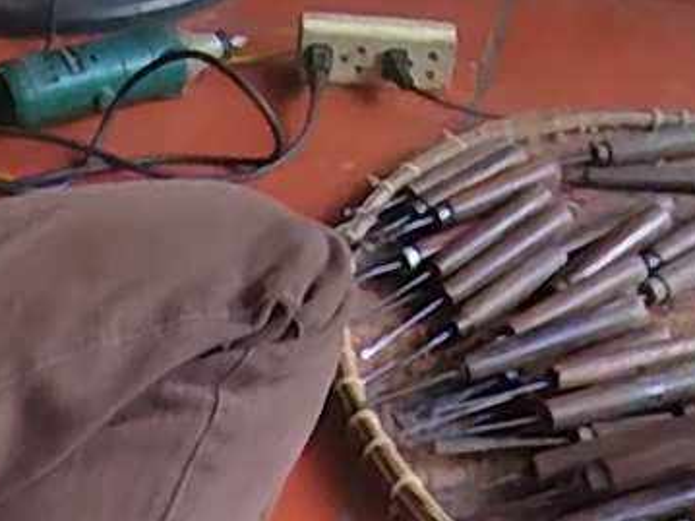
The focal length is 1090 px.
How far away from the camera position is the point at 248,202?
48.1 centimetres

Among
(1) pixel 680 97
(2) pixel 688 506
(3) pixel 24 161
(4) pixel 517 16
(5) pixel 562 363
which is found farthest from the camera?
(4) pixel 517 16

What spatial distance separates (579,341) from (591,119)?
0.302m

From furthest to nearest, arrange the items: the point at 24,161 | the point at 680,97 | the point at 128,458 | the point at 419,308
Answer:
1. the point at 680,97
2. the point at 24,161
3. the point at 419,308
4. the point at 128,458

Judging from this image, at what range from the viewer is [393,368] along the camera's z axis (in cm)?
61.4

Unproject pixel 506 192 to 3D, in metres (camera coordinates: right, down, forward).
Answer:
(0.103, -0.044, 0.712)

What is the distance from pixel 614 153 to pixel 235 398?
489 millimetres

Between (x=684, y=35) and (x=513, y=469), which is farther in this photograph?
(x=684, y=35)

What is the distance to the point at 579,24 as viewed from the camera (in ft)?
3.497

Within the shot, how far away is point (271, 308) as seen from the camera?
42.8 centimetres

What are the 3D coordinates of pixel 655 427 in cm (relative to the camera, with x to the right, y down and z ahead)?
(15.5, 8.4, 56.2)

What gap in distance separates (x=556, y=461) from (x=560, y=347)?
0.072 metres

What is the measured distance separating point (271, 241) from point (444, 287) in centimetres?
21.6

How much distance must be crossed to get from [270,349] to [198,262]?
0.045 m

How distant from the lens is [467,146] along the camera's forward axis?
785 millimetres

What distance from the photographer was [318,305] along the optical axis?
0.453 m

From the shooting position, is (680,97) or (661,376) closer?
(661,376)

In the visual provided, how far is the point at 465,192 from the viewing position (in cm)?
71.8

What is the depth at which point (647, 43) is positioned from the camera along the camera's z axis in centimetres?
101.6

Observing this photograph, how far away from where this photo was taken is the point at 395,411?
1.918 feet

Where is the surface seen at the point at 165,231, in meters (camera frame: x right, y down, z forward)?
(-0.074, -0.012, 0.439)

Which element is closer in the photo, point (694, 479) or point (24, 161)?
point (694, 479)

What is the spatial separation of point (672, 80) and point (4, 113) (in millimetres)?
570
